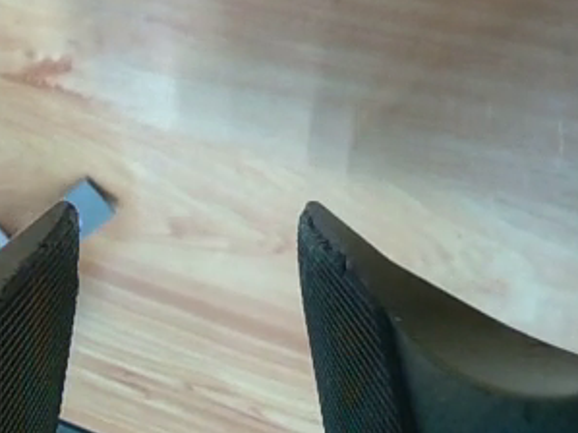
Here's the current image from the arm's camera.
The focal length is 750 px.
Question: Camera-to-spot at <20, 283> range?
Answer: About 0.100m.

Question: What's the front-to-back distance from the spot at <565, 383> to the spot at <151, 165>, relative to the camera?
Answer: About 0.111m.

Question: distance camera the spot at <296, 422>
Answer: About 0.252m.

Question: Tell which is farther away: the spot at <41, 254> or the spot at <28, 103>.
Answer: The spot at <28, 103>.

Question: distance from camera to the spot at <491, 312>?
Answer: About 0.179m.

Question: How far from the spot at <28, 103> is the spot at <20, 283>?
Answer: About 0.089m.

